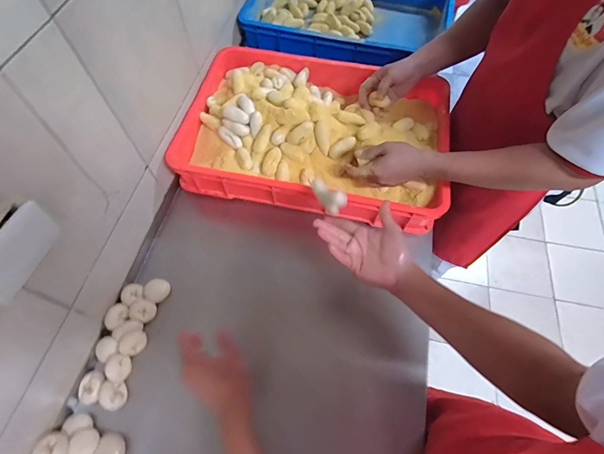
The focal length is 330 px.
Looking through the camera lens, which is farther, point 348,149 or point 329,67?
point 329,67

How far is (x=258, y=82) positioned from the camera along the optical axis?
2.704ft

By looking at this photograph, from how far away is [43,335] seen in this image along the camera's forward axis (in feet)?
1.611

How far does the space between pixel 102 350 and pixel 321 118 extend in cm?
64.6

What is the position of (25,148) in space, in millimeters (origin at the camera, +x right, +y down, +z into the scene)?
(-347, -98, 411)

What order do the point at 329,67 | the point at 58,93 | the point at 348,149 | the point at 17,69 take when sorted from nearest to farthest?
1. the point at 17,69
2. the point at 58,93
3. the point at 348,149
4. the point at 329,67

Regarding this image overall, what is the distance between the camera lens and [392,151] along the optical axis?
0.639 meters

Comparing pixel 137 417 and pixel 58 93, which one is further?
pixel 137 417

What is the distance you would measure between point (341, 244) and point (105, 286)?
0.443 meters

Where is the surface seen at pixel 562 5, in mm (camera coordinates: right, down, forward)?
(378, -322, 478)

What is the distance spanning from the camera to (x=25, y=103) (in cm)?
40.1

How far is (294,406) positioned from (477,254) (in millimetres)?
641

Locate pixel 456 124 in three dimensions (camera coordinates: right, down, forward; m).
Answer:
(0.346, -0.229, 0.735)

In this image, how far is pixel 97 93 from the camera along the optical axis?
1.675 ft

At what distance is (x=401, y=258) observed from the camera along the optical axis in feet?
1.651

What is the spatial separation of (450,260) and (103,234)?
0.877 meters

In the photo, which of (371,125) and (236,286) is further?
(371,125)

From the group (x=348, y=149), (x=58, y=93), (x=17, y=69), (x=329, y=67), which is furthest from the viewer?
(x=329, y=67)

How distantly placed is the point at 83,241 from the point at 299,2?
107.3cm

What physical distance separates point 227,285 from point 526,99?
657mm

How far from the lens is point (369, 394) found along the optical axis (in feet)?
1.954

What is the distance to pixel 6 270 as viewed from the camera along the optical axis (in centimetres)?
40.6

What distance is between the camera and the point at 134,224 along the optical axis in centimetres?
65.3
